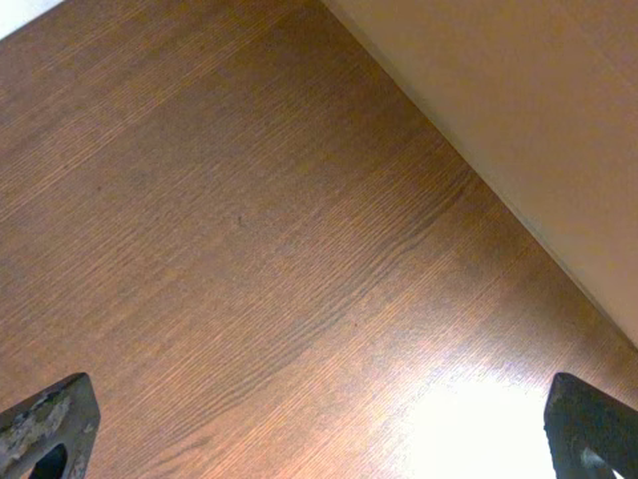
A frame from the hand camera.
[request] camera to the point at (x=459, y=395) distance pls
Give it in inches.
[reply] Around 16.5 in.
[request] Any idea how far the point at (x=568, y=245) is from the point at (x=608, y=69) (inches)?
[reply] About 7.7 in.
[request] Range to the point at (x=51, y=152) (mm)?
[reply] The point at (x=51, y=152) sits about 411 mm away.
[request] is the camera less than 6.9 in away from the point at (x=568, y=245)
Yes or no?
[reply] No.
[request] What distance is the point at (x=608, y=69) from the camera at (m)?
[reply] 0.283 m.
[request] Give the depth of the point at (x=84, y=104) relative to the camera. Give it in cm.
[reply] Somewhere near 42.2 cm.
